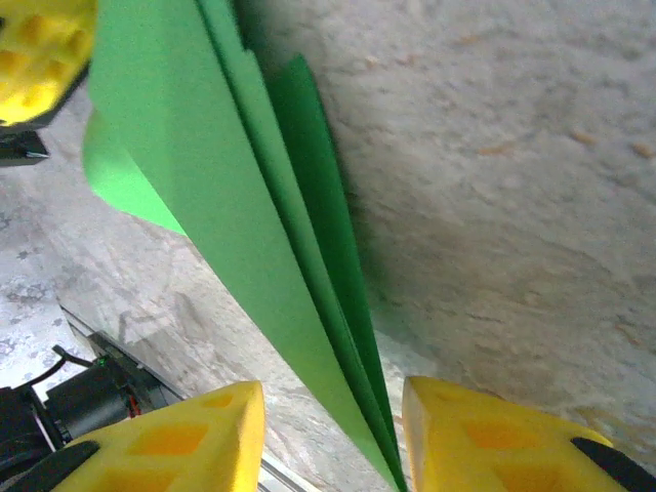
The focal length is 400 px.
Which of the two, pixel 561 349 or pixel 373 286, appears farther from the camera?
pixel 373 286

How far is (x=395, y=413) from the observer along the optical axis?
0.111 metres

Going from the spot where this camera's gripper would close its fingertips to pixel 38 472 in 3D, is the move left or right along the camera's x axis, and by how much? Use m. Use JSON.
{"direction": "left", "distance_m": 0.043}

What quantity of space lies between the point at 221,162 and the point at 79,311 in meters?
0.502

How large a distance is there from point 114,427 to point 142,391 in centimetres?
31.4

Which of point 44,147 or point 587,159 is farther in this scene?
point 44,147

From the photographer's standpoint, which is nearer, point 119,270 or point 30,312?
point 119,270

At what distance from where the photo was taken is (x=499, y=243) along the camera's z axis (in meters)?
0.069

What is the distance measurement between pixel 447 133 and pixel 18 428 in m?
0.411

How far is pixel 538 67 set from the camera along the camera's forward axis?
5.4 cm

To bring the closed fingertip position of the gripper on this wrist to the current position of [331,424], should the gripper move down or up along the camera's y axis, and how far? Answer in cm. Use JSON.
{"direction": "down", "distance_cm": 2.7}

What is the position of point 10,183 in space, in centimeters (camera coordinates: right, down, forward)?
(-38.0, -7.5, 47.3)

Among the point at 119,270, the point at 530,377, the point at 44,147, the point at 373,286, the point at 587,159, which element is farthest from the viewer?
the point at 119,270

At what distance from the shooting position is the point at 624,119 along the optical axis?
5.0cm

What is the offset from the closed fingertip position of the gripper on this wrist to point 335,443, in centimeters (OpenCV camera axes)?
(0.1, 3.5, 4.8)

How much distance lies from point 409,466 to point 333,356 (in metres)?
0.060

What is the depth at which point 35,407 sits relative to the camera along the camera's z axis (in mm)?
351

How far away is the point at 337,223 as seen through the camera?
86 mm

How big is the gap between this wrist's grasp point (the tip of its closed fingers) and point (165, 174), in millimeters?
66

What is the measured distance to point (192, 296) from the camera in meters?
0.186

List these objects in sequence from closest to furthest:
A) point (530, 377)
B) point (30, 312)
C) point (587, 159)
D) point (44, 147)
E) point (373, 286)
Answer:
point (587, 159), point (530, 377), point (373, 286), point (44, 147), point (30, 312)

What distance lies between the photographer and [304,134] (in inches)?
3.39

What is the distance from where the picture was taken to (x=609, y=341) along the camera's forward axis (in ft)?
0.204

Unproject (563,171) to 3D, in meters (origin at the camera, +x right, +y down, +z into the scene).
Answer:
(0.034, -0.011, 0.057)

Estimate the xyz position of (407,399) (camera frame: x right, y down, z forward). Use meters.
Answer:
(0.018, 0.034, 0.090)

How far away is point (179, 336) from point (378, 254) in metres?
0.176

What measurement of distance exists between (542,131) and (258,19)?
0.210 ft
